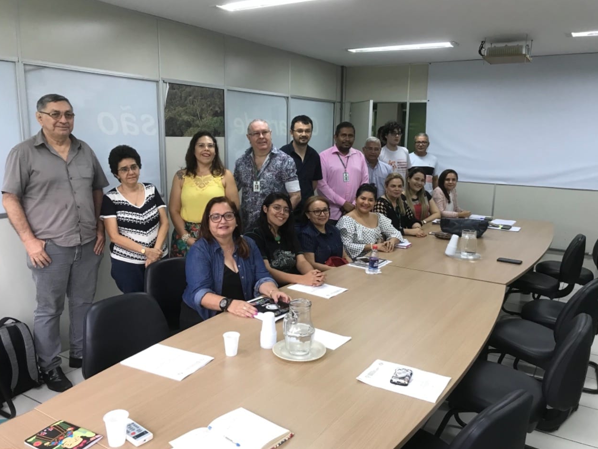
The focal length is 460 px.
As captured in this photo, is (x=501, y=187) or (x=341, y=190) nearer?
(x=341, y=190)

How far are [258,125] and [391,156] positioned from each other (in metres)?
2.52

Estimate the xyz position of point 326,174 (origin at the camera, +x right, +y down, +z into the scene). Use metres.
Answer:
(0.28, -0.50, 4.69)

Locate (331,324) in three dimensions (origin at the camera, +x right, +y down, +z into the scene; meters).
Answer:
(0.16, 0.48, 2.24)

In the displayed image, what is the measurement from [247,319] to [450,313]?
1.07 metres

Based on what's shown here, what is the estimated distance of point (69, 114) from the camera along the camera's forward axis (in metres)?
2.98

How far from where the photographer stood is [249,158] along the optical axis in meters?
3.85

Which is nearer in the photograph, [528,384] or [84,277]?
[528,384]

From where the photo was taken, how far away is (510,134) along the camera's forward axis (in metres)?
6.66

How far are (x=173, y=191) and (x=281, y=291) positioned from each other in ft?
4.83

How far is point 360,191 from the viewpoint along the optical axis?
3808 mm

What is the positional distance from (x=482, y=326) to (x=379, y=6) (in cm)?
275

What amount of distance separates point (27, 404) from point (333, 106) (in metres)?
5.69

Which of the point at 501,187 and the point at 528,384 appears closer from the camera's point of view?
the point at 528,384

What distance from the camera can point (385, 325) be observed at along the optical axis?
7.31 feet

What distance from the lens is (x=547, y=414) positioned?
6.82 ft

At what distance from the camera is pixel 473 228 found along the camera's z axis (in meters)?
4.37

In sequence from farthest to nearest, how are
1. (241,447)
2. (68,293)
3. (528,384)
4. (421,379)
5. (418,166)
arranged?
(418,166) > (68,293) > (528,384) > (421,379) > (241,447)

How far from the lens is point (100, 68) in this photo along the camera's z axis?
12.1 ft

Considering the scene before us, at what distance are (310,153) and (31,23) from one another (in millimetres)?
2382

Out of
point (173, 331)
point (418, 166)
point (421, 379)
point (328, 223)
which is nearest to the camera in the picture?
point (421, 379)

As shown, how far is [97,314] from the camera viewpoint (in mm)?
1998

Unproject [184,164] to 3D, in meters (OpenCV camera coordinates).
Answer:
(-1.14, -0.60, 4.58)
